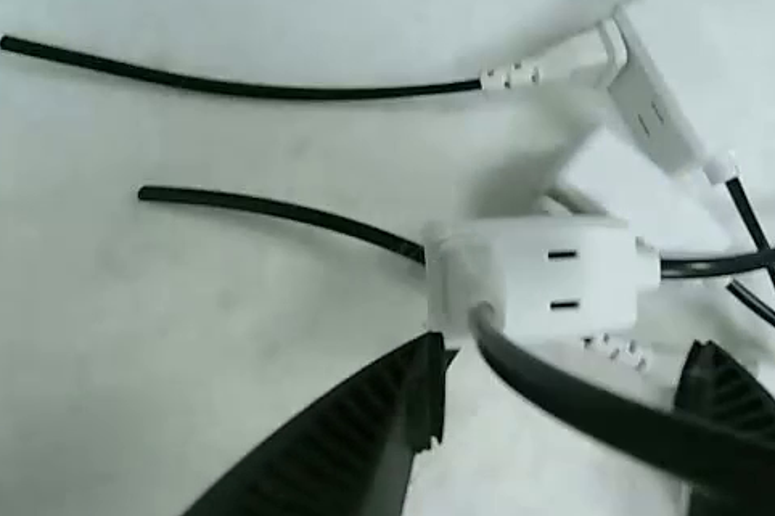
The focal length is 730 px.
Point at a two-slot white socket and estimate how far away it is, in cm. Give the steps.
Pixel: (550, 278)
Endpoints: (541, 215), (546, 339)
Size in the image = √((546 − 541)² + (339 − 215)²) = 124 px
Real size ≈ 3.0 cm
Distance from the camera = focal length × real size ÷ size in the image = 730 × 3.0 ÷ 124 = 17.7 cm
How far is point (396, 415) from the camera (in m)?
0.114
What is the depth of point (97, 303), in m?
0.197
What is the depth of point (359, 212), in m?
0.209
